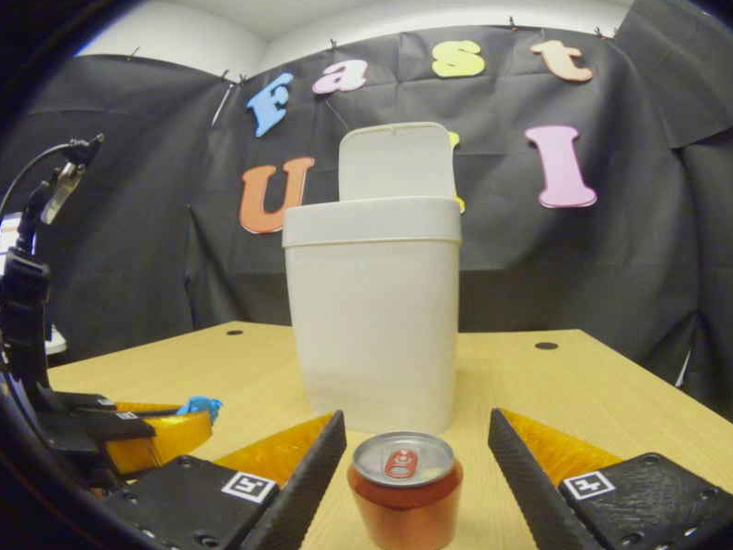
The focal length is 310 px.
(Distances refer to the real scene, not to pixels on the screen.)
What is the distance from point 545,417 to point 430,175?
446 mm

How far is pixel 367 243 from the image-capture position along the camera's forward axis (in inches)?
11.58

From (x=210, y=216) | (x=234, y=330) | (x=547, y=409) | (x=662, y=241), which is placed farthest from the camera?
(x=210, y=216)

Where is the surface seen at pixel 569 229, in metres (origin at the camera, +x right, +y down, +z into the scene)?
(0.532, -0.148, 0.642)

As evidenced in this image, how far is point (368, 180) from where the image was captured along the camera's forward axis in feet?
1.578

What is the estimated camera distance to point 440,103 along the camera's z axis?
807 millimetres

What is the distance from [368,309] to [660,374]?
3.168 feet

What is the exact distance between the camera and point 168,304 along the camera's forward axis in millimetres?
1051

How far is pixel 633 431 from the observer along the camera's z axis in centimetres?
18.7

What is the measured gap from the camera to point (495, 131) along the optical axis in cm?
73.4

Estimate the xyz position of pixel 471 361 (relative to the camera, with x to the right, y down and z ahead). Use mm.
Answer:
(207, 199, 544)

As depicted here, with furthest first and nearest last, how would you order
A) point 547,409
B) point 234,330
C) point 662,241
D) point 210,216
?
point 210,216 → point 234,330 → point 662,241 → point 547,409

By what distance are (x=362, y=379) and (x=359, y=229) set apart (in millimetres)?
184

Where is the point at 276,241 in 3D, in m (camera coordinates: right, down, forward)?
(-0.316, -0.133, 0.992)

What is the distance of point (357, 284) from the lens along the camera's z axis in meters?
0.301

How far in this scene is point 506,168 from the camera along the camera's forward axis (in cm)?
71.9

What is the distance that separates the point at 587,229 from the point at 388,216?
2.159ft

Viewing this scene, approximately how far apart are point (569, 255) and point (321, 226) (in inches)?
26.56

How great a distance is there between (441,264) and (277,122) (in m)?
1.136

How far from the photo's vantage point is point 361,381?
311 mm

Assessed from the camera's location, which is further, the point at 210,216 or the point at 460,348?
the point at 210,216

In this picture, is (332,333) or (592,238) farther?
(592,238)

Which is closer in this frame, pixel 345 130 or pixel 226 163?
pixel 345 130
